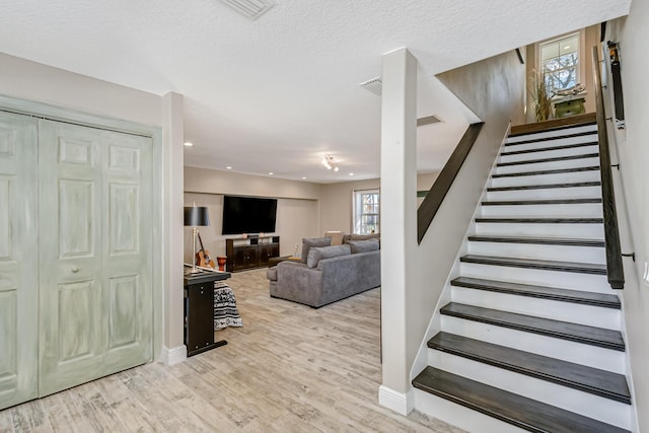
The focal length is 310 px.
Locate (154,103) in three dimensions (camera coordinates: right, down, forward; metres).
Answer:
(-1.55, -1.03, 2.83)

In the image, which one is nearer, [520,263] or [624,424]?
[624,424]

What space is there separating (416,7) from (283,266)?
4.00 m

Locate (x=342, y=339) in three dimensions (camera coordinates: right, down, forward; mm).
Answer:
(193, 1336, 3381)

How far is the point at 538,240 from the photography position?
8.71ft

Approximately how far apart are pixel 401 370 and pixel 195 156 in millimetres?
5134

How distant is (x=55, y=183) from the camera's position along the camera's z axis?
2322mm

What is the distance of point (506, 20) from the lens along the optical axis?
69.9 inches

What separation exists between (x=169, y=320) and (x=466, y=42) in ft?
10.4

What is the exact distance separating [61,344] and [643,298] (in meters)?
3.57

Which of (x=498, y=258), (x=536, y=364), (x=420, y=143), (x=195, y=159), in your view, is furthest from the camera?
(x=195, y=159)

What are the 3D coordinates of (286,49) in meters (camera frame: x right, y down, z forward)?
(-0.26, -1.13, 2.09)

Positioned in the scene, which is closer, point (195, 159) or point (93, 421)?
point (93, 421)

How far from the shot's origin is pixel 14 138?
85.1 inches

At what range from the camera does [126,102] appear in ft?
8.75

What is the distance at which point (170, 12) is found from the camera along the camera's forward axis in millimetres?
1712

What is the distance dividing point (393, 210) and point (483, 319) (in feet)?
3.48

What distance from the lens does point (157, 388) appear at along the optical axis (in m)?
2.38

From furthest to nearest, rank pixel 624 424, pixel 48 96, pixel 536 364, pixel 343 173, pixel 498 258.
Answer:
pixel 343 173 → pixel 498 258 → pixel 48 96 → pixel 536 364 → pixel 624 424

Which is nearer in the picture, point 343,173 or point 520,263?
point 520,263

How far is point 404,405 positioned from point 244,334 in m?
2.06

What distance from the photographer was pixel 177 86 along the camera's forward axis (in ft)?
8.80

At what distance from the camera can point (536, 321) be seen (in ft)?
7.02
